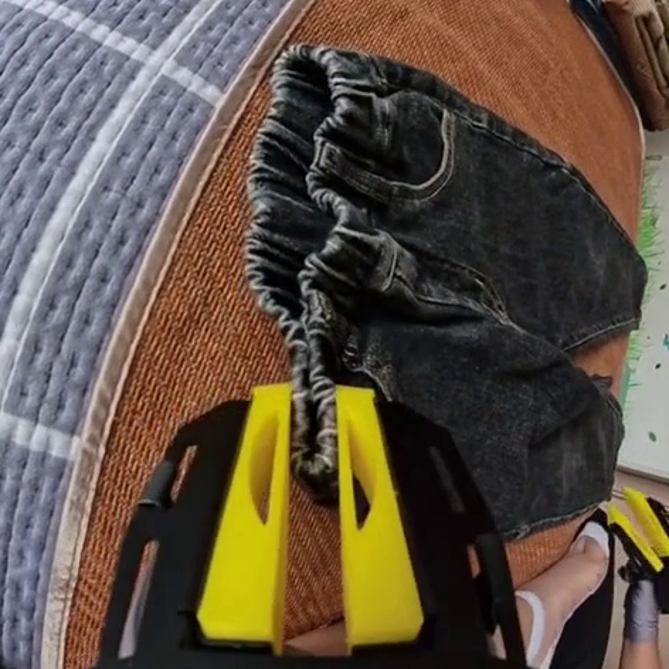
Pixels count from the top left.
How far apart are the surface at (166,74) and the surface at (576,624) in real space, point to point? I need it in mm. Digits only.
979
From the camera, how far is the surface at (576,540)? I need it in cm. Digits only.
64.5
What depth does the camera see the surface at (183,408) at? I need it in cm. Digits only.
26.5
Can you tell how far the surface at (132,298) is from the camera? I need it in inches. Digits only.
9.5
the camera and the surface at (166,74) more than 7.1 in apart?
yep
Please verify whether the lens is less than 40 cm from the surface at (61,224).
yep
